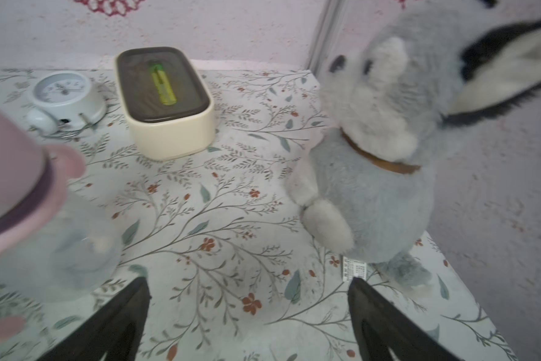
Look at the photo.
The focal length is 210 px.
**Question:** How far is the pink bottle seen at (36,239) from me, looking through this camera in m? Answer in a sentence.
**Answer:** The camera sees the pink bottle seen at (36,239) at a depth of 0.137m.

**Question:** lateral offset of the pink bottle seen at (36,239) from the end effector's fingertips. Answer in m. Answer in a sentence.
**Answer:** Taken left-right from the claw, the pink bottle seen at (36,239) is located 0.144m to the left.

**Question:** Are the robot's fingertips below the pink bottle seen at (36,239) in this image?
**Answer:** Yes.

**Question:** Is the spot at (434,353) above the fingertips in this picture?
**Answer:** No.

